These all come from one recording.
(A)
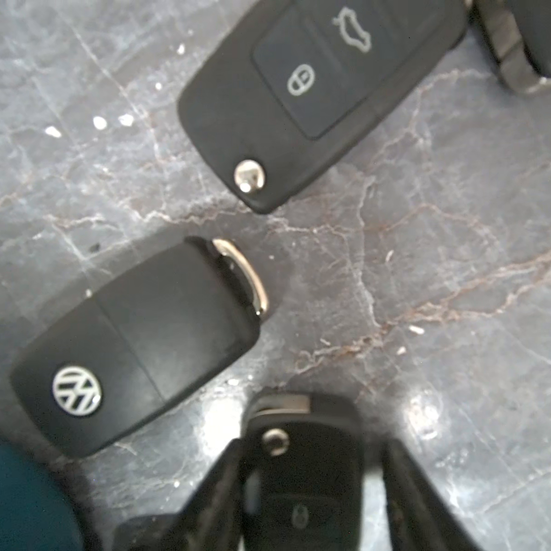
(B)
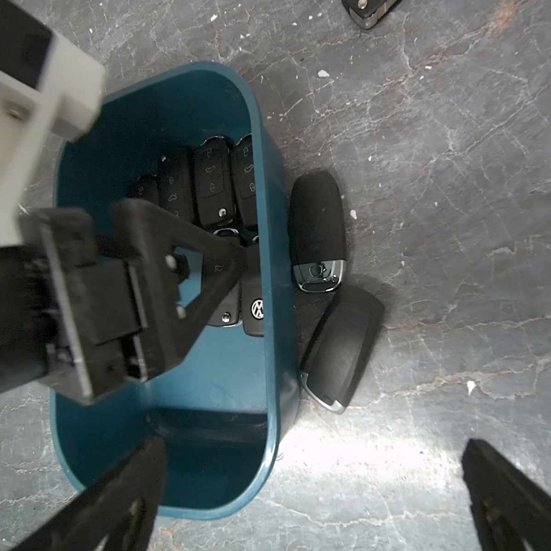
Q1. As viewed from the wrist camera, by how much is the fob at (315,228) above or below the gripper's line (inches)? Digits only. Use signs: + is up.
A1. 0.8

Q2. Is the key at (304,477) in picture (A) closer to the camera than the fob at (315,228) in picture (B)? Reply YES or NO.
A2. YES

